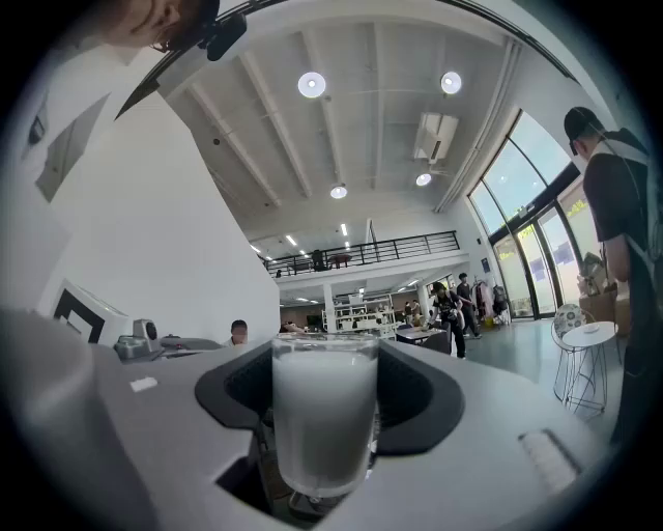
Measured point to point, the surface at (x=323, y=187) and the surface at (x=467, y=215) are 17.1 feet apart.
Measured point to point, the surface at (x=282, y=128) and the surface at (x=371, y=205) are 13.2 feet apart.
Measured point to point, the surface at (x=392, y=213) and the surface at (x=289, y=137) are 14.2 feet apart.
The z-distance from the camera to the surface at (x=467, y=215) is 13.5 feet.
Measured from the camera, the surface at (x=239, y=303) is 7.1 feet away.
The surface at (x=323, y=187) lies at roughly 18.0 feet from the camera.
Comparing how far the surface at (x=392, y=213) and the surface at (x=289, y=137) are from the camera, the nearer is the surface at (x=289, y=137).
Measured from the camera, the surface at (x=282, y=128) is 10.5 feet away.
